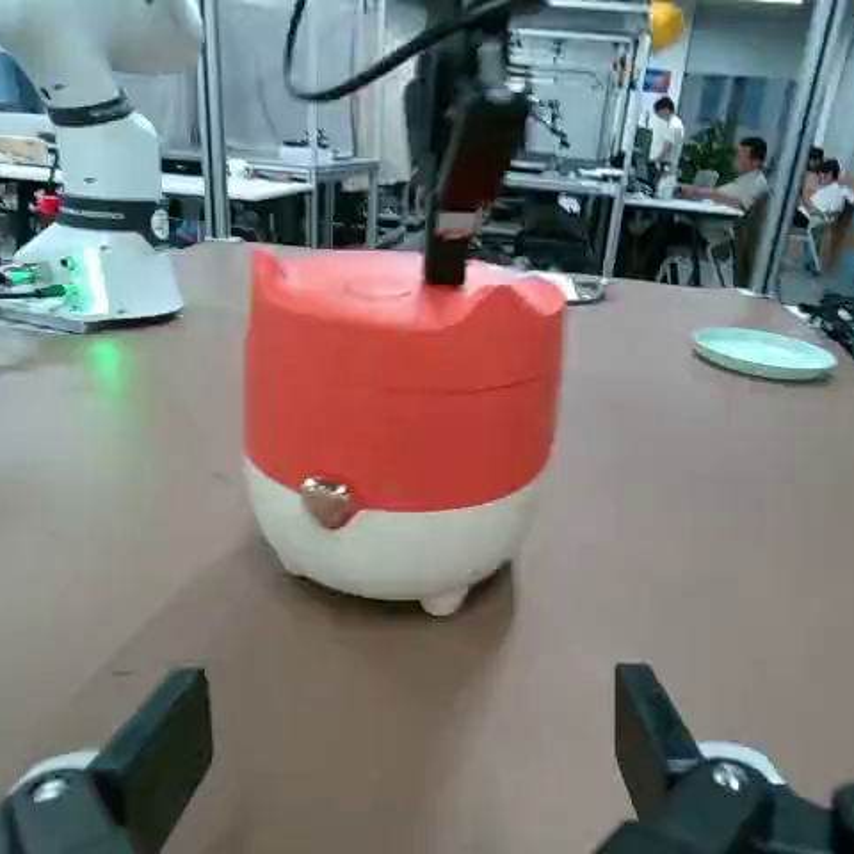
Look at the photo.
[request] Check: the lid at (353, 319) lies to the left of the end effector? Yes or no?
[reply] Yes
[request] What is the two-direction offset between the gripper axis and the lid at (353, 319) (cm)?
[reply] Left by 3.7 centimetres, up by 8.5 centimetres
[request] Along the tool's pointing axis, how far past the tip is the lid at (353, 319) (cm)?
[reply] About 15.5 centimetres
